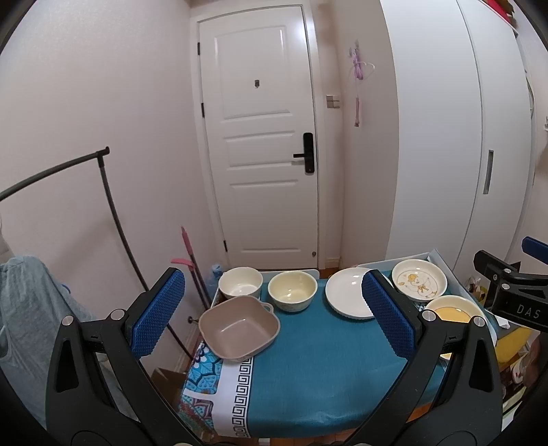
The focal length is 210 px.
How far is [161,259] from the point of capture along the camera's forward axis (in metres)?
0.890

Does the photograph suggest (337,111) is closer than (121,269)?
No

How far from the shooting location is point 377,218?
2.591 feet

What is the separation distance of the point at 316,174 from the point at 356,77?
685 mm

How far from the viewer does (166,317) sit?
0.276ft

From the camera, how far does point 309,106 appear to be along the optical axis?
1.157 metres

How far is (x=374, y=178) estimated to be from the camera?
78.9cm

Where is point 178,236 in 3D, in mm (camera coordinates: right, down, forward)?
(-518, 88, 1054)

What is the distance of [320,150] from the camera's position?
1.263 m

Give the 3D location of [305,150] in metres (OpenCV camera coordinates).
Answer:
(0.202, -0.442, 1.264)

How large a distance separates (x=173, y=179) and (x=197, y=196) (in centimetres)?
29.1

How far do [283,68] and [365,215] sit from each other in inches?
40.05

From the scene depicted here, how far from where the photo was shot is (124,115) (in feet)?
1.944

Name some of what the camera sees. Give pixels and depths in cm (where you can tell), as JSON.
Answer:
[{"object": "plain white plate", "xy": [349, 292], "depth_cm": 47.5}, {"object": "clothes rack", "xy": [116, 218]}, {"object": "white round bowl", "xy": [240, 283], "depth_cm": 51.2}, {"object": "white door", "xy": [260, 137], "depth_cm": 125.8}, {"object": "duck-pattern white plate", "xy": [419, 280], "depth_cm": 45.8}, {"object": "pale yellow bowl", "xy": [292, 291], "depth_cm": 48.7}]

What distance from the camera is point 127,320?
0.199ft

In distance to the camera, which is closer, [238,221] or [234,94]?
[234,94]

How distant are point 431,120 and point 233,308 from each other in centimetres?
80.2
